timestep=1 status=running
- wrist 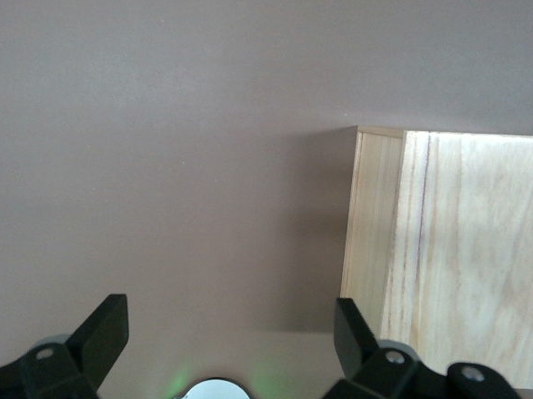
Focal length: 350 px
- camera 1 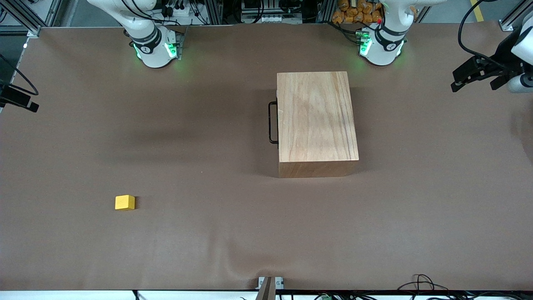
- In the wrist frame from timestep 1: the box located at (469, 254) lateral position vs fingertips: right: 0.285 m
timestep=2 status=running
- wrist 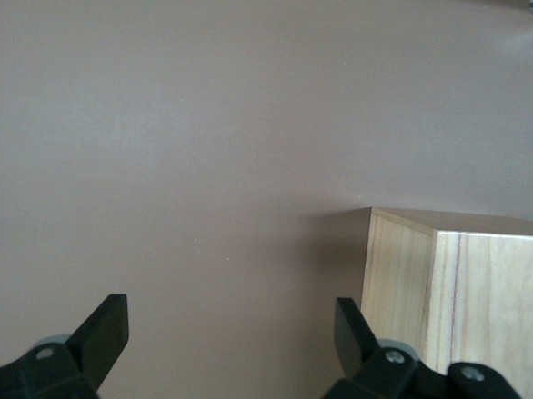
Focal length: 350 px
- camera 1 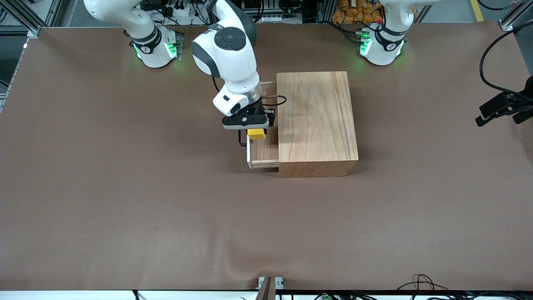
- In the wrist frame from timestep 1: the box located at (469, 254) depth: 0.446 m
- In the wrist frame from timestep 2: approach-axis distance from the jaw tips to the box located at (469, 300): 0.258 m
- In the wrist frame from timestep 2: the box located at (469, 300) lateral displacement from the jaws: right: 0.274 m
